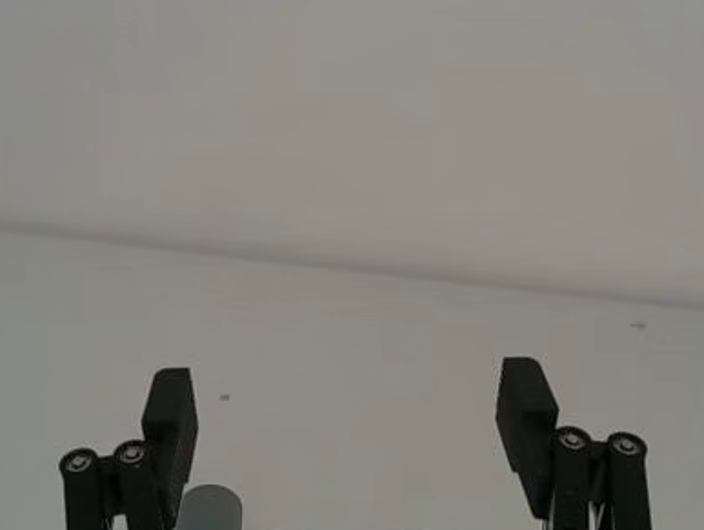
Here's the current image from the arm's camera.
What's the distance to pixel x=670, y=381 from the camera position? 40.0 centimetres
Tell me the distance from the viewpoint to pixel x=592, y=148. 43.3 centimetres
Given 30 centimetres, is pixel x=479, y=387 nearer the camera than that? no
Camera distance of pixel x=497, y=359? 41.3 centimetres
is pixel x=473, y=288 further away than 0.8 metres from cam no
